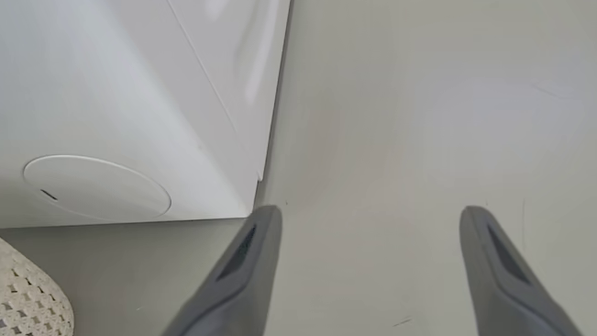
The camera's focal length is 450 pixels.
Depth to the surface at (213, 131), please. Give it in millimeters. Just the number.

324

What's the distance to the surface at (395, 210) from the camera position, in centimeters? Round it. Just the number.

38

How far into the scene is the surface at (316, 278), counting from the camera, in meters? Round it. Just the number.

0.37

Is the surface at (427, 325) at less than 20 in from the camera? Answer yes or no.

Yes.

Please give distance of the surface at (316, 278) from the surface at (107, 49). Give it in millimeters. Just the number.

228

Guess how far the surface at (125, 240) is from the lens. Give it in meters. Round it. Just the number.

0.43

